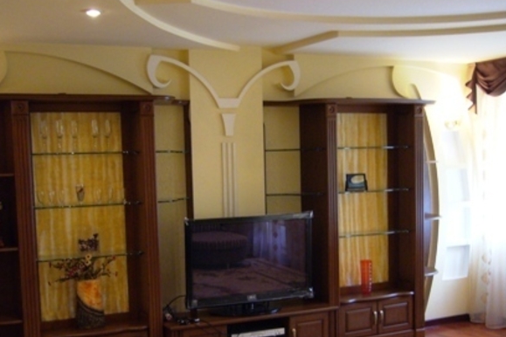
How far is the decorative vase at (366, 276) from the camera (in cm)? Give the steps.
Opposite edges: (366, 259), (366, 294)
Actual span ≈ 30.3 cm
Span in pixels = 294 − 259 = 35 px
Focal length ≈ 710 px
Depth = focal length × actual span / span in pixels = 710 × 30.3 / 35 = 614.7 cm
